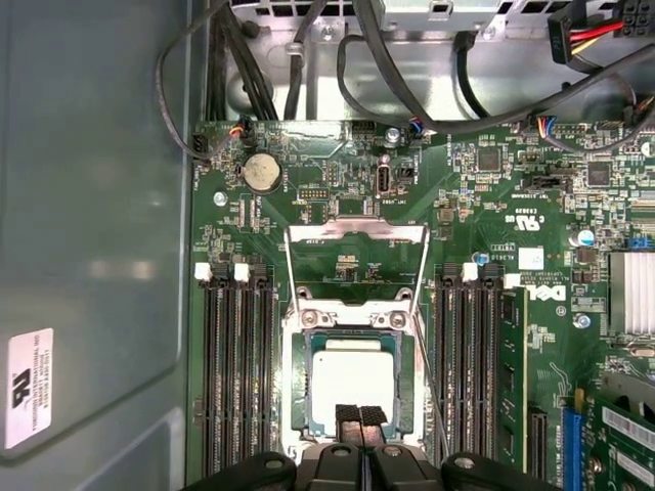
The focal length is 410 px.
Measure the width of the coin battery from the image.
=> approximately 20 mm
